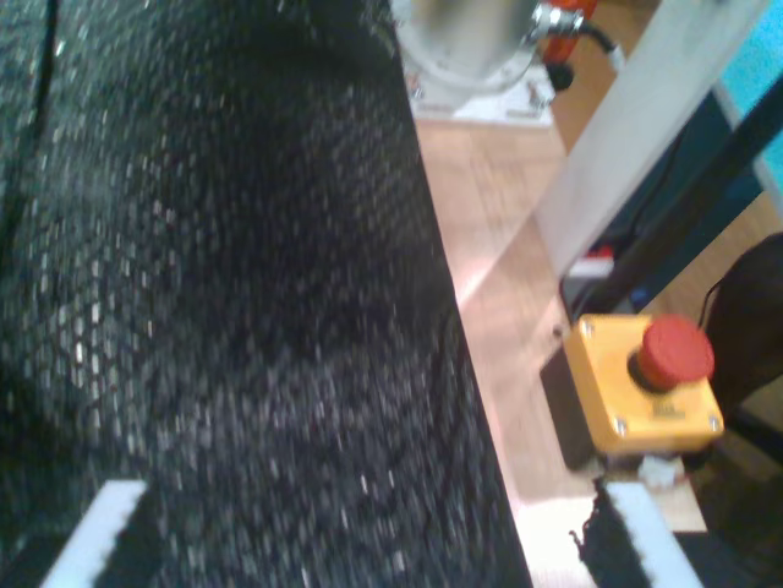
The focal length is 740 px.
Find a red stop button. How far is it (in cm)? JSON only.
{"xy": [675, 354], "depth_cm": 38.7}
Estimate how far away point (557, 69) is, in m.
0.656
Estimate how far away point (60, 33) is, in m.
0.429
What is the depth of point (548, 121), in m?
0.620
